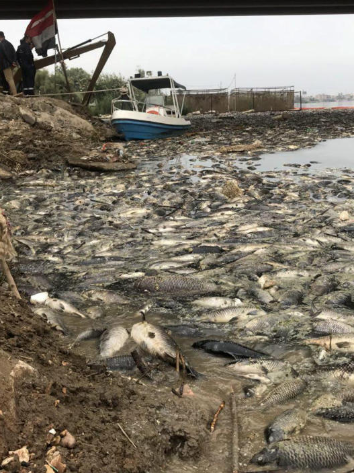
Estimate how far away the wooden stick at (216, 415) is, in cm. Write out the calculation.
Endpoints: (223, 401), (210, 431)
Real size ≈ 21.8 cm
Size in the image = √((223 - 210)² + (431 - 401)²) = 33 px
Focal length ≈ 490 px
Depth = focal length × real size / size in the image = 490 × 21.8 / 33 = 323.7 cm
